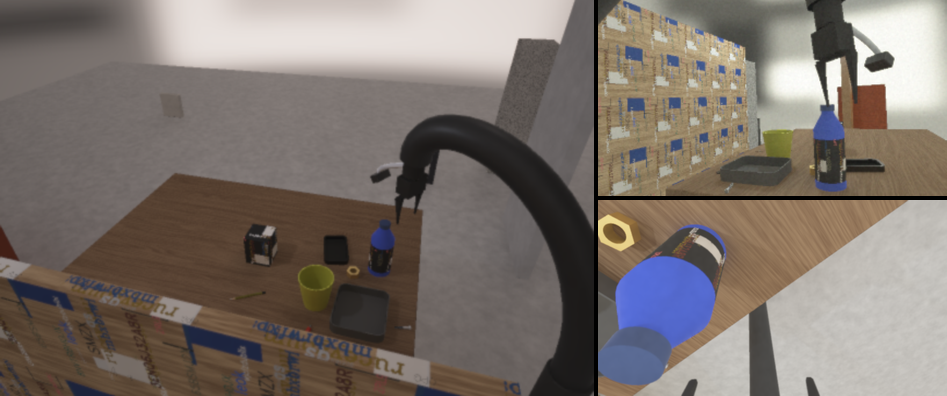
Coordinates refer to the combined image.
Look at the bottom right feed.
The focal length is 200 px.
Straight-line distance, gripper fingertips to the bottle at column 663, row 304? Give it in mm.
67 mm
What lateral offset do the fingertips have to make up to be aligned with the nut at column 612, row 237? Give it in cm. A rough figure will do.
left 16 cm
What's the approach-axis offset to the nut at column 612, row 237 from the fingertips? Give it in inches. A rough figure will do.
6 in
